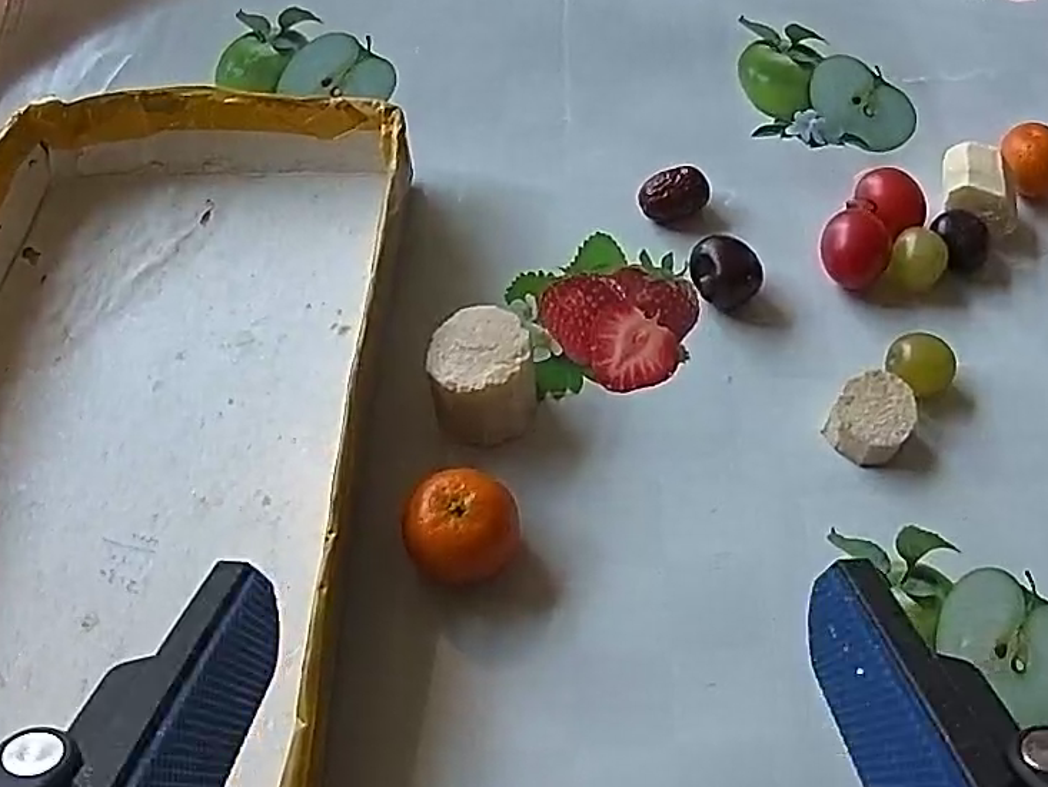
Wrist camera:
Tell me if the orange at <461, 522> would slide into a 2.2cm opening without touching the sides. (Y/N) N
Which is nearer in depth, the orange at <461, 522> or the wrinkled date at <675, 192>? the orange
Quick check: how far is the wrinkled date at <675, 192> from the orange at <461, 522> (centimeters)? roughly 16.8cm
